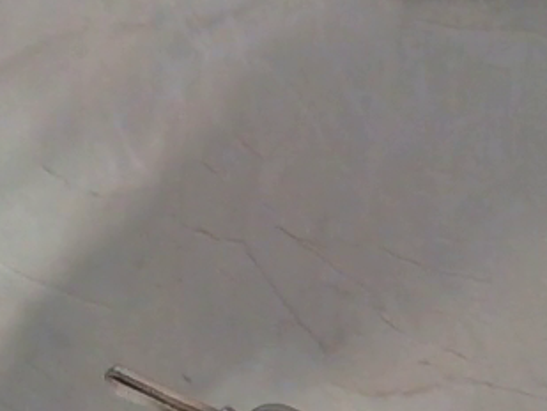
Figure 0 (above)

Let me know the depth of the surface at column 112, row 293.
I'd estimate 0.312 m.
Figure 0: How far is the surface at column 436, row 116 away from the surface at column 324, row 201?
About 0.052 m.
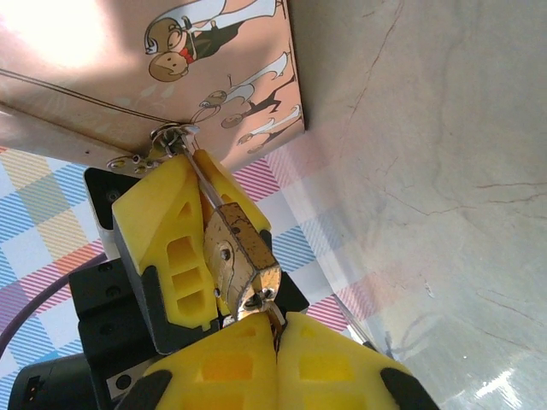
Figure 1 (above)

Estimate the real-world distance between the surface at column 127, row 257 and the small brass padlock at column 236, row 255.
It's about 0.051 m.
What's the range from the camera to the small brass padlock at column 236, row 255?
It's about 0.099 m away.
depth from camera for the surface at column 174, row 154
About 0.133 m from the camera.
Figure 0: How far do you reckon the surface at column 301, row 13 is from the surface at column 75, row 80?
Roughly 0.135 m.
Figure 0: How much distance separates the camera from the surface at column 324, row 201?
About 0.270 m from the camera.
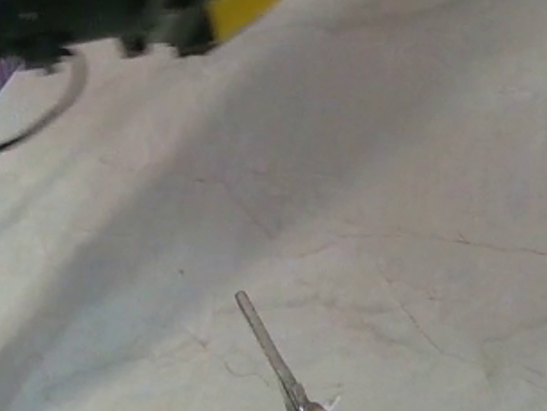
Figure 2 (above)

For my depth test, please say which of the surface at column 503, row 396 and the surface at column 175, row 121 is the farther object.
the surface at column 175, row 121
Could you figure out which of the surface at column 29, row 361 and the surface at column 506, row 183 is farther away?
The surface at column 29, row 361, I'd say.
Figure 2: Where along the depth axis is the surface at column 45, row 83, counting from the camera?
0.640 m from the camera.
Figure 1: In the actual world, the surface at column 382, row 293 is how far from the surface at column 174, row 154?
0.199 m or so.
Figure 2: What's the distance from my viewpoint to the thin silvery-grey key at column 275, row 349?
Maybe 0.341 m.
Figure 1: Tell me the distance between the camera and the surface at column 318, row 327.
I'd estimate 0.081 m.
